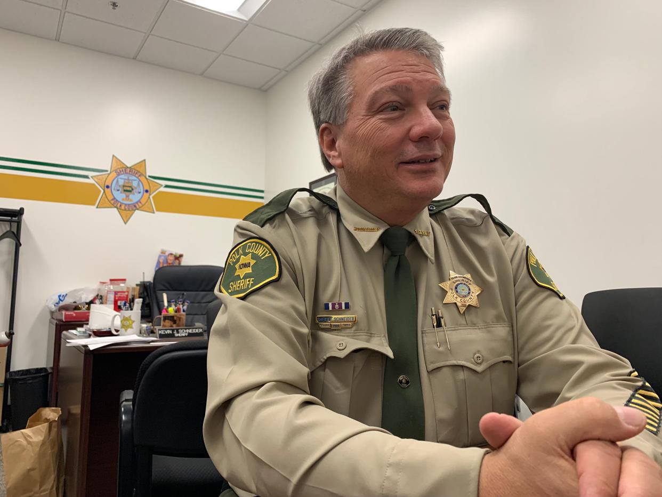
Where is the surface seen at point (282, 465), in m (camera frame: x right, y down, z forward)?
(-0.06, 0.28, 0.62)

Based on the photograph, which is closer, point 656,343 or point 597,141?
point 656,343

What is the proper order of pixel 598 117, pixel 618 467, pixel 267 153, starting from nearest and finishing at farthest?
pixel 618 467, pixel 598 117, pixel 267 153

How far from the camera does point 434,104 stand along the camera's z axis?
41.4 inches

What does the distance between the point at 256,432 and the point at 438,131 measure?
673 millimetres

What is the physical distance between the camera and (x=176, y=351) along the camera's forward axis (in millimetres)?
1130

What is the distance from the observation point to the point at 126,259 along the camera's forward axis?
426cm

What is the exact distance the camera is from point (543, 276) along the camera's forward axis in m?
1.08

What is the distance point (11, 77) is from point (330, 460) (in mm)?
4546

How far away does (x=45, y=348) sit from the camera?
390 centimetres

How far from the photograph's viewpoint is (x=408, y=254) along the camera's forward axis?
1.02 meters

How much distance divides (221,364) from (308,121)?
12.5 ft

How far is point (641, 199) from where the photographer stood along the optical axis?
1.97 metres

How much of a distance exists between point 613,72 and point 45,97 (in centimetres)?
416

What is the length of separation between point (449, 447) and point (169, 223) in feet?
14.1

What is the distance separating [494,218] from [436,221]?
5.6 inches

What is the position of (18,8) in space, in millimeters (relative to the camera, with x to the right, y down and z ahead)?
(-2361, -1813, 3604)

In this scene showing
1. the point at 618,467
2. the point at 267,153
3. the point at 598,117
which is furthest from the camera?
the point at 267,153

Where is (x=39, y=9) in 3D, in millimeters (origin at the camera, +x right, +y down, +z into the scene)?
(-2214, -1813, 3627)

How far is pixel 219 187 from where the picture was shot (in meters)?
4.81

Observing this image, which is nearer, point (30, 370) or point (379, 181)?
point (379, 181)

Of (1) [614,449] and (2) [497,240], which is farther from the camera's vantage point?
(2) [497,240]

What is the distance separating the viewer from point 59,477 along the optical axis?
224 centimetres
